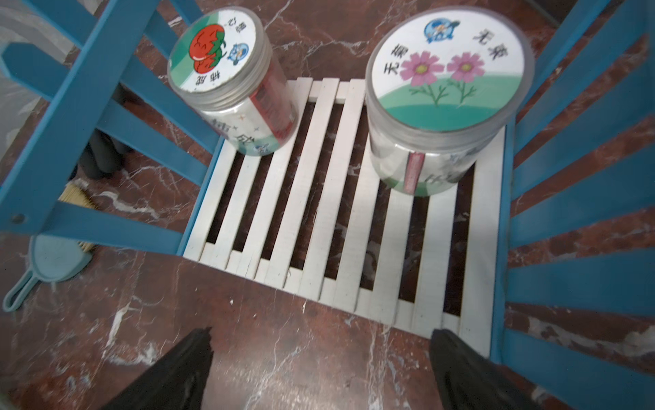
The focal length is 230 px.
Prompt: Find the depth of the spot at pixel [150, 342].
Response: Approximately 23.7 cm.

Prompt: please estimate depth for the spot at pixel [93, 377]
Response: I'd say 24.1 cm.

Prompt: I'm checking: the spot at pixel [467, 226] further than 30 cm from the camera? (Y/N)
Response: N.

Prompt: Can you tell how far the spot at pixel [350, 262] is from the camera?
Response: Its depth is about 19.3 cm.

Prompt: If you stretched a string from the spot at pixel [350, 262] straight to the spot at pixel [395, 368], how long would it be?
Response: 8.3 cm

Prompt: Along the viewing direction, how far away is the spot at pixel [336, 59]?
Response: The spot at pixel [336, 59] sits about 28.3 cm away.

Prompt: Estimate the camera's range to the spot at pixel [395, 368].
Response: 18.2 cm, roughly.

